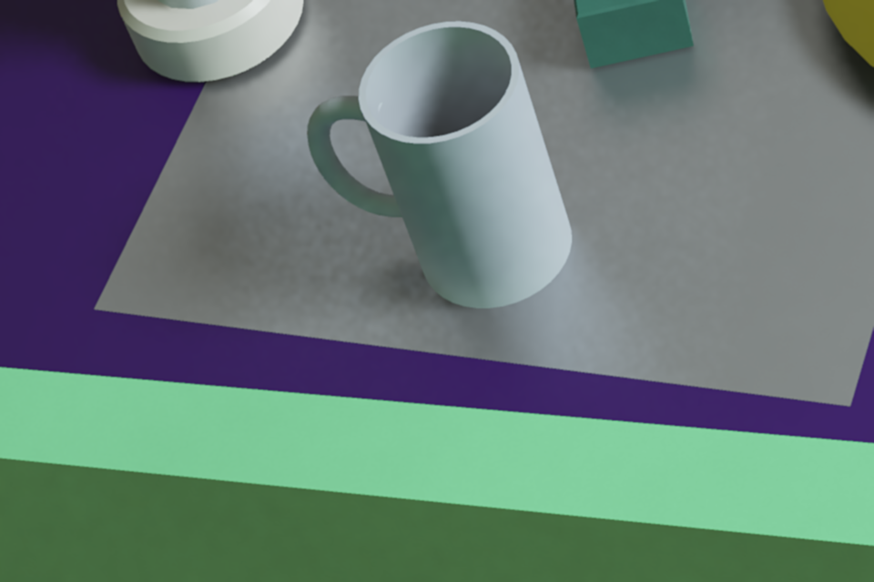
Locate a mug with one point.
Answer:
[462,180]

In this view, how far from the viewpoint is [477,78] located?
1.15m

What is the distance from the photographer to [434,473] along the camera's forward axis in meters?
0.47

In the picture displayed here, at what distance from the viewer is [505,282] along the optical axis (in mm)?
1155

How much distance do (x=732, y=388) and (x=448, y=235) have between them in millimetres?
134

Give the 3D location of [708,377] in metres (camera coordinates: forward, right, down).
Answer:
(1.116, 0.111, 0.036)

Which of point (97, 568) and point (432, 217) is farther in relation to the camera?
point (432, 217)

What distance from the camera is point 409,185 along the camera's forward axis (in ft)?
3.66

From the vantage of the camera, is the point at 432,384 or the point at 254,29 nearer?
the point at 432,384

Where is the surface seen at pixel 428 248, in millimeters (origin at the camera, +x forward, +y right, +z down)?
(1150, -4, -18)

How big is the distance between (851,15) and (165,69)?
0.33 m

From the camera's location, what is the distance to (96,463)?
1.615 feet

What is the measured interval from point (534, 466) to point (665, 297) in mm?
685

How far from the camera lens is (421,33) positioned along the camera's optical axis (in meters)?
1.13

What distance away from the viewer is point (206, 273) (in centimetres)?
122.0

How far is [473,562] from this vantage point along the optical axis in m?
0.48

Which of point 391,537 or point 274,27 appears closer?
point 391,537

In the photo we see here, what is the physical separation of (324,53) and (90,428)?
2.641 feet
